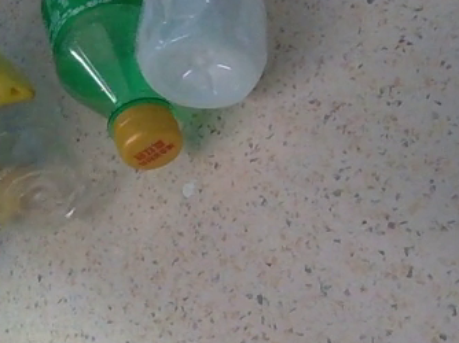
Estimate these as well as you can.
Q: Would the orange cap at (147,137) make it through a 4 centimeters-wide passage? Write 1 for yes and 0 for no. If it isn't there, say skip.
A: 1
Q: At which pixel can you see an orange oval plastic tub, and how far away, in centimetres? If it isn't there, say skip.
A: skip
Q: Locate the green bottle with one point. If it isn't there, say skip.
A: (92,13)
